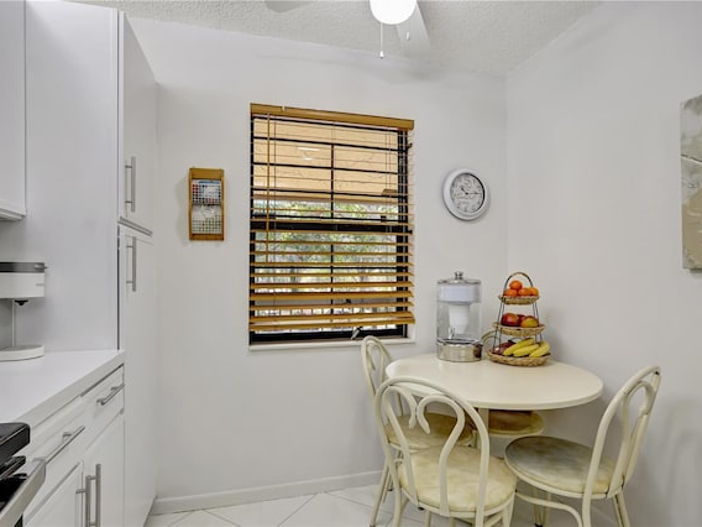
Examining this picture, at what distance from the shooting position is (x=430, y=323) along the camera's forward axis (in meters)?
2.61

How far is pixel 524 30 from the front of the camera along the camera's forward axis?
2.27m

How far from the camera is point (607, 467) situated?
5.42ft

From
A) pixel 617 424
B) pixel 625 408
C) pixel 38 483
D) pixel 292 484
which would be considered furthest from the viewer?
pixel 292 484

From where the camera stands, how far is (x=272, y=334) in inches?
97.5

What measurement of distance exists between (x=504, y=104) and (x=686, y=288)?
167 cm

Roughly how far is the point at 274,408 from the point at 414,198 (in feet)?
4.91

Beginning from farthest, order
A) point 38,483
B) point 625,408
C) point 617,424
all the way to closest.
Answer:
point 617,424, point 625,408, point 38,483

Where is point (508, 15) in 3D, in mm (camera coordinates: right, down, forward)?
(814, -1278, 2127)

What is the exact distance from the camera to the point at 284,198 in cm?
243

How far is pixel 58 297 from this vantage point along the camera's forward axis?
1607 mm

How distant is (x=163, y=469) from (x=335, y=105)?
87.1 inches

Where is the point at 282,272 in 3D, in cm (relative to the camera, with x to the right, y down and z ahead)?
(-39, 5, 241)

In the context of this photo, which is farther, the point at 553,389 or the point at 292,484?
the point at 292,484

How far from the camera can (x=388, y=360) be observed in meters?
2.38

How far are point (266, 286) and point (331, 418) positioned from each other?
86 centimetres

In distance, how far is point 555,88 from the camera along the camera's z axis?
7.77ft

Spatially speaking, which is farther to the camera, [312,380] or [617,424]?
[312,380]

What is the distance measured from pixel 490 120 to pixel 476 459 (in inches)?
82.1

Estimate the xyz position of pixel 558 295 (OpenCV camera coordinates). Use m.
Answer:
(1.18, 0.18, 2.34)

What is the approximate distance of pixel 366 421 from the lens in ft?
8.13

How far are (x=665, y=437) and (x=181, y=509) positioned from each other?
7.63 feet
